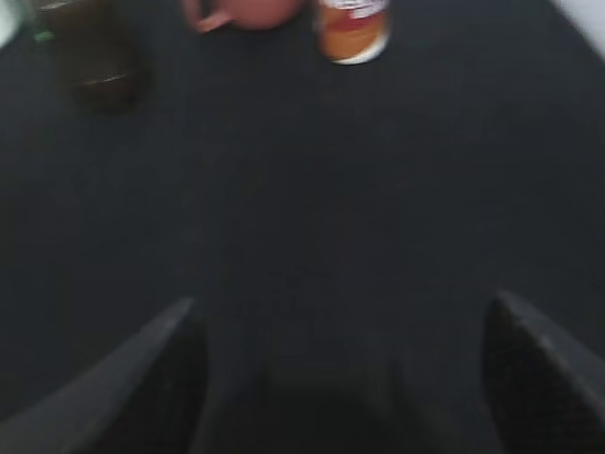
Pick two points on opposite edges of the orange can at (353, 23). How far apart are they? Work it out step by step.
True size ≈ 5.5 cm
Edges: (316, 23), (387, 23)
Apparent size = 387 − 316 = 71 px
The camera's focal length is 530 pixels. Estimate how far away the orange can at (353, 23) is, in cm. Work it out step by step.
Distance = focal length × true size ÷ apparent size = 530 × 5.5 ÷ 71 = 41.1 cm
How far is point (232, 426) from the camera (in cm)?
27.0
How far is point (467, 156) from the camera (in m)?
0.363
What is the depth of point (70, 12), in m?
0.326
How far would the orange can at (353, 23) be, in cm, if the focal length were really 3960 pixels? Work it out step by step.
Distance = focal length × true size ÷ apparent size = 3960 × 5.5 ÷ 71 = 306.8 cm
